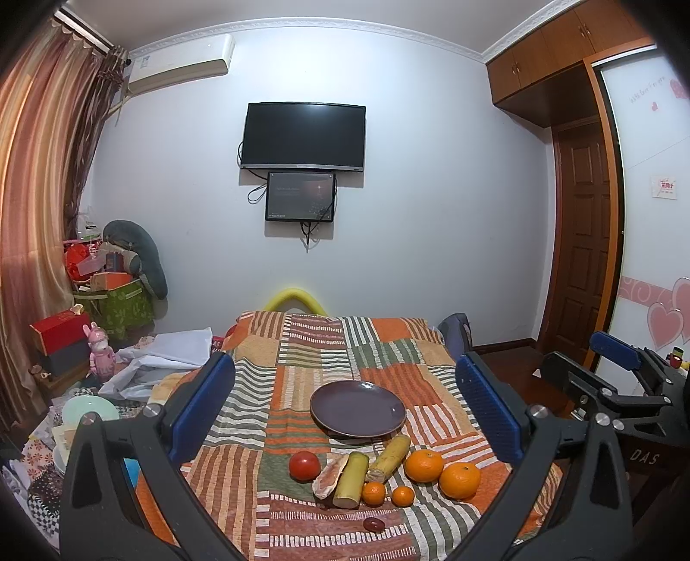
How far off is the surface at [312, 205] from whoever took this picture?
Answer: The distance between the lens and the surface at [312, 205] is 1.46 m.
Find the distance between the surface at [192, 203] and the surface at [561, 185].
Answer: distance from the surface at [192, 203] to the surface at [561, 185] is roughly 2.81 m
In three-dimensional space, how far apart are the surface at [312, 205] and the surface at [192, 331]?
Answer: The actual distance between the surface at [312, 205] and the surface at [192, 331] is close to 0.93 m.
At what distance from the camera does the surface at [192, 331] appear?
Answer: The estimated depth of the surface at [192, 331] from the camera is 0.98 m.
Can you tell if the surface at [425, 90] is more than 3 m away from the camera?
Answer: No.
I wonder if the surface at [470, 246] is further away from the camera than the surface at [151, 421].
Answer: Yes.
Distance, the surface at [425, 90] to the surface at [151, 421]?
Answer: The real-world distance between the surface at [425, 90] and the surface at [151, 421] is approximately 2.07 m.
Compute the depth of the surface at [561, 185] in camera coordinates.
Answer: Looking through the camera, the surface at [561, 185] is about 1.59 m away.
